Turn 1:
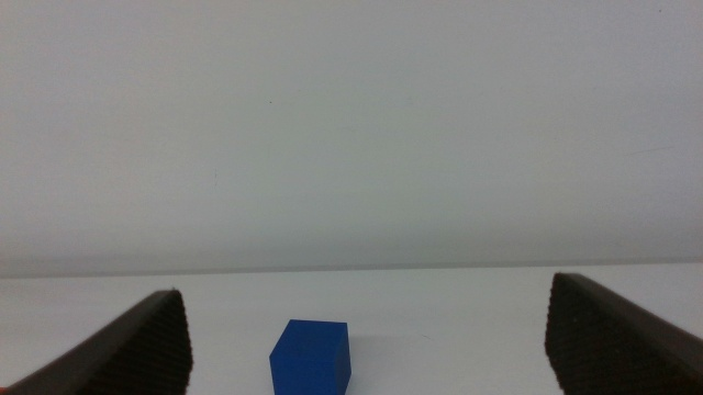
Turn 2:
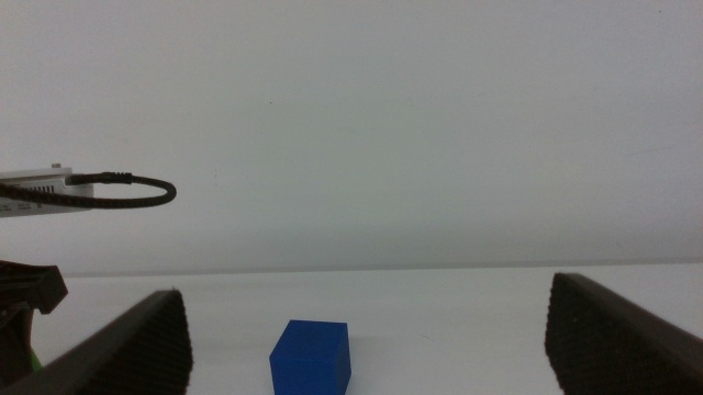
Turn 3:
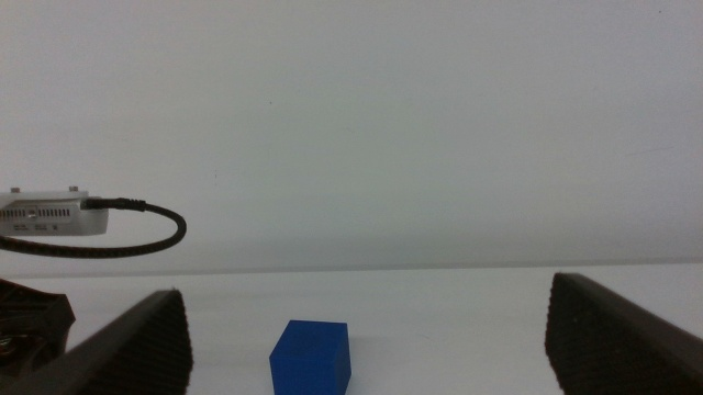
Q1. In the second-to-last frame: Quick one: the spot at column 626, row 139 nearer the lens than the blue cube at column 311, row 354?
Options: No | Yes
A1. No

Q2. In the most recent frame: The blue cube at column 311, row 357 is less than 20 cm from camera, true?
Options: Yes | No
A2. No

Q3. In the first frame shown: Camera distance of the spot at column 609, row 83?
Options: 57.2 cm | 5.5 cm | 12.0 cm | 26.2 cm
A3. 57.2 cm

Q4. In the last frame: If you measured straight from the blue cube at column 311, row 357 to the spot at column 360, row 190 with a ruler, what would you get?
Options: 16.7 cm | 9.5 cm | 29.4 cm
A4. 29.4 cm

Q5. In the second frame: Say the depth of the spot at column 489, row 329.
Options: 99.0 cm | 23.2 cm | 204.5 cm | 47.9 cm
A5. 47.9 cm

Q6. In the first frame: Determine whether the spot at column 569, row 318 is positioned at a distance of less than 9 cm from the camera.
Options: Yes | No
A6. No

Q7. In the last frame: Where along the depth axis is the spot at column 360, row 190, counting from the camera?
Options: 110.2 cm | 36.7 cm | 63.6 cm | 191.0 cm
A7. 63.6 cm

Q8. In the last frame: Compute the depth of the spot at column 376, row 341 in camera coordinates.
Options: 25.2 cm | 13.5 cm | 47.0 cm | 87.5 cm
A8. 47.0 cm

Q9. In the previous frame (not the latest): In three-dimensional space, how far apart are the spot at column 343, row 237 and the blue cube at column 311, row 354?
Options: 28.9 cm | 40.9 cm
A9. 28.9 cm

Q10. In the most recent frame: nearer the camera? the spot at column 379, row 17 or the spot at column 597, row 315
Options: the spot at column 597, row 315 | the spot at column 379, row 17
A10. the spot at column 597, row 315

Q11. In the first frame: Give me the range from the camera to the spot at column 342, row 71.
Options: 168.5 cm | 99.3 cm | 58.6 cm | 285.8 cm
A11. 58.6 cm

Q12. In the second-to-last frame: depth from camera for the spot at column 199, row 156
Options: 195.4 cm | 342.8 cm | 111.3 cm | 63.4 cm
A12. 63.4 cm

